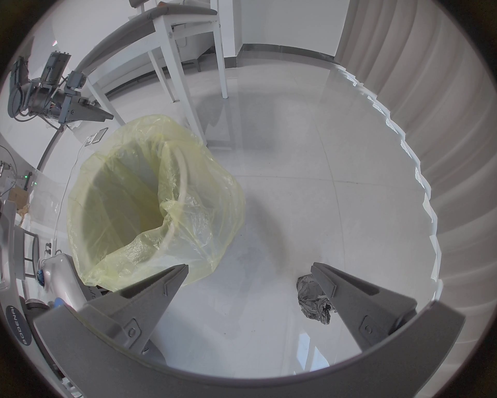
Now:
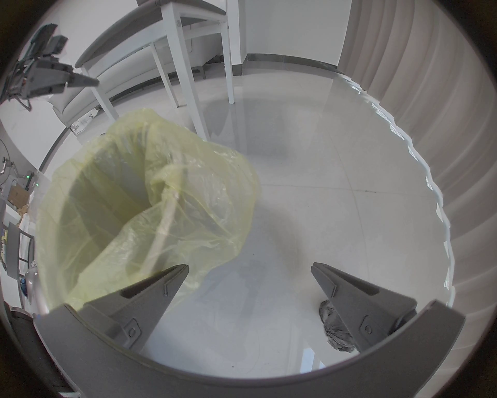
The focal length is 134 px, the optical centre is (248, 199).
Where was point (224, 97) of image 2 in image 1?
[218, 91]
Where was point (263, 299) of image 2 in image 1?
[249, 272]
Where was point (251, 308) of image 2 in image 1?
[240, 280]
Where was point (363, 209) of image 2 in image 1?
[343, 199]
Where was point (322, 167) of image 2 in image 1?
[307, 160]
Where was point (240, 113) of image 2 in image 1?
[234, 107]
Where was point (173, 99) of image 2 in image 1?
[168, 93]
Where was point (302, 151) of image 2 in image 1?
[289, 145]
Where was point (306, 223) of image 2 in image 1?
[288, 210]
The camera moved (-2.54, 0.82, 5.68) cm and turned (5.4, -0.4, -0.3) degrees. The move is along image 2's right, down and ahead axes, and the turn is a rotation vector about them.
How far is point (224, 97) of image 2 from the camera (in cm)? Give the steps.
In image 1: (218, 91)
Lens distortion: too large to triangulate
Depth by eye: about 62.0 cm
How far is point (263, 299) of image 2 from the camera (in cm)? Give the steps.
In image 1: (249, 272)
Lens distortion: too large to triangulate
Depth by eye: about 23.2 cm
